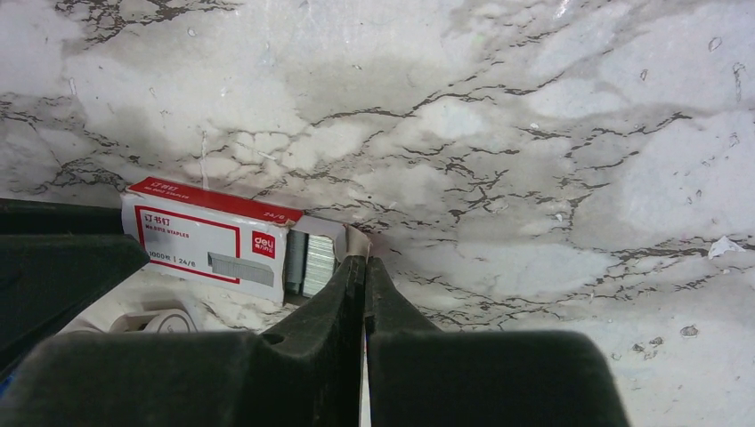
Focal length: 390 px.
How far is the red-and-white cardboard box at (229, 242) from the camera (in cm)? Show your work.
Actual size ≈ 3.8 cm
Edges: (218, 285), (241, 197)
Size in pixels = √((241 - 218)² + (285 - 197)²) = 91 px
Depth = focal length · actual size / size in pixels = 390 · 3.8 / 91 = 16.3 cm
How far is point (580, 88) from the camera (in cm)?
12.2
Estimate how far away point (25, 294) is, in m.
0.123
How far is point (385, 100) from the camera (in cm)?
13.4
